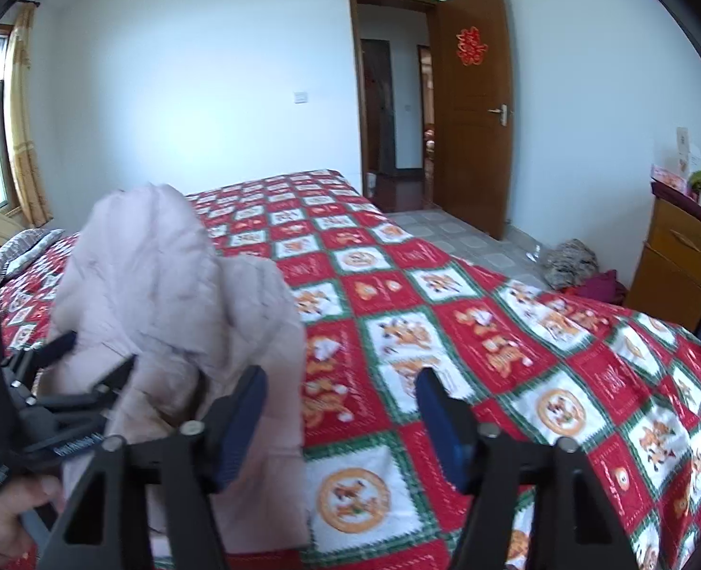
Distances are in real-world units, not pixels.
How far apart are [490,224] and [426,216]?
655 millimetres

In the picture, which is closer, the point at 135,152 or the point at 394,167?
the point at 135,152

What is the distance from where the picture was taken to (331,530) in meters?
0.146

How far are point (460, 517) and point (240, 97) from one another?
2.340m

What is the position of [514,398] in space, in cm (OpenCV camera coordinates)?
(15.3, 10.2, 22.5)

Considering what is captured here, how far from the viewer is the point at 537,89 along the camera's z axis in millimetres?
1278

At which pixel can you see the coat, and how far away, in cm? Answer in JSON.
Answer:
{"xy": [179, 305], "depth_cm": 15.5}

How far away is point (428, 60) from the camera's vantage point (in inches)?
126.70

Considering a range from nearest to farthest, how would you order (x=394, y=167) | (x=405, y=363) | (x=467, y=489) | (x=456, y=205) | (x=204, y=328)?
(x=467, y=489) < (x=204, y=328) < (x=405, y=363) < (x=456, y=205) < (x=394, y=167)

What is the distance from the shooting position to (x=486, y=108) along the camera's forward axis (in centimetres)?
168.4

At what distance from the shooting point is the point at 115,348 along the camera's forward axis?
0.163m

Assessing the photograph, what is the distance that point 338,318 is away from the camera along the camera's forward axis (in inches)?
13.76

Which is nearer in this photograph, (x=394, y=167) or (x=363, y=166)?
(x=363, y=166)

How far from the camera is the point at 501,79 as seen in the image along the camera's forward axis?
143.3cm

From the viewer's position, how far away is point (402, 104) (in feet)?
11.508

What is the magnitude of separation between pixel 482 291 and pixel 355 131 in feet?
6.889

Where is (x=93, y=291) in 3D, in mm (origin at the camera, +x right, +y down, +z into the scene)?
(-214, 3, 174)

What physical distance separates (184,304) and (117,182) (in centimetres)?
238.1
